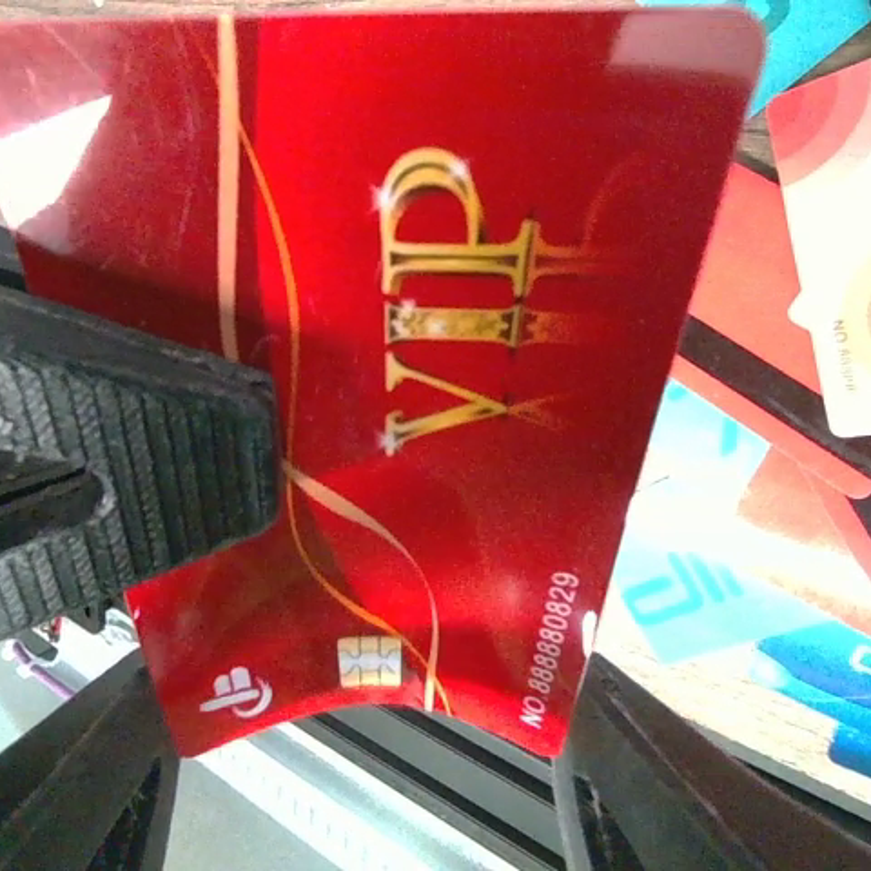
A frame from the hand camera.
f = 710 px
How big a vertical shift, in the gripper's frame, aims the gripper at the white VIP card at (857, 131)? Nudge it 2.6 inches up.
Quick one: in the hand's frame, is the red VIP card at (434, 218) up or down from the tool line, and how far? 2.5 inches up in the wrist view.
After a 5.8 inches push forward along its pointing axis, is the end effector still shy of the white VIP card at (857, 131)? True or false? False.
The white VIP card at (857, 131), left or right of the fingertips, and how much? About 4.4 inches to the right.
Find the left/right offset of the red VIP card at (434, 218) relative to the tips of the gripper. Approximately 0.2 inches to the right.
